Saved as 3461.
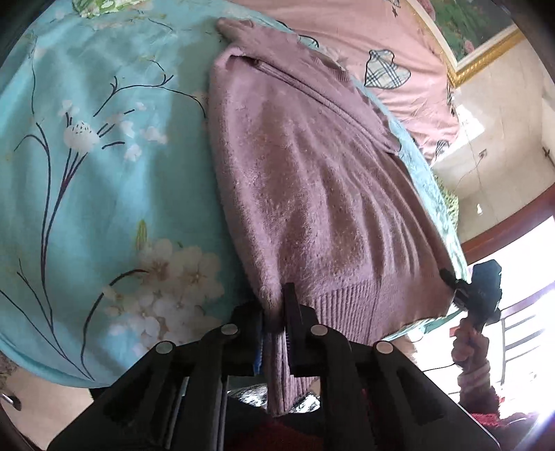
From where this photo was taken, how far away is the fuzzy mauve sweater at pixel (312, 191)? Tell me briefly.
It's 15.7 cm away.
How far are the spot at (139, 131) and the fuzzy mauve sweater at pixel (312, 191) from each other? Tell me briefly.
Roughly 12.6 cm.
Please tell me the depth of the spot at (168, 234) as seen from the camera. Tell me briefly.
Estimated at 9.6 cm.
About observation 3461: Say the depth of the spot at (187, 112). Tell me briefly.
12.9 cm or so.
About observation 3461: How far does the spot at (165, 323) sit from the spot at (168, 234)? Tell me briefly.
About 4.5 cm apart.
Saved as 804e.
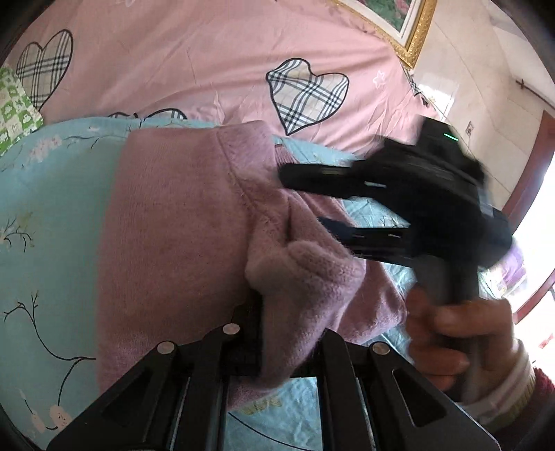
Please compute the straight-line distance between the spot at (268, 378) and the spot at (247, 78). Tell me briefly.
Around 42.6 cm, point to point.
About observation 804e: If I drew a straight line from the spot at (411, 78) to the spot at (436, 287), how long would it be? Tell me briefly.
Somewhere around 75.4 cm.
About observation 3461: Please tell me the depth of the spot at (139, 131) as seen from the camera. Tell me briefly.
9.7 cm.
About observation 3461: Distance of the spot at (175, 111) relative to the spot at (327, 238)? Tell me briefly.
roughly 14.2 cm
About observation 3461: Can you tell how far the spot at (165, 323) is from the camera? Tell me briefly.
Estimated at 9.0 cm.
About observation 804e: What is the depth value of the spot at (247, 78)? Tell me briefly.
Looks like 31.8 cm.
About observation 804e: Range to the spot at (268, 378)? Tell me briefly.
7.2 cm.
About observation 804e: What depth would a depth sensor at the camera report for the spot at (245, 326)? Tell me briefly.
I'd estimate 8.6 cm.
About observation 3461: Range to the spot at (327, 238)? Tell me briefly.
I'd estimate 14.7 cm.
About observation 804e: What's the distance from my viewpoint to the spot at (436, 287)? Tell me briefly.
About 10.0 cm.
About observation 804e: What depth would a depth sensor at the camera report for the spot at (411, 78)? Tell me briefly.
Around 46.2 cm.
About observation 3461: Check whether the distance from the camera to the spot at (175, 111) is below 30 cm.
yes
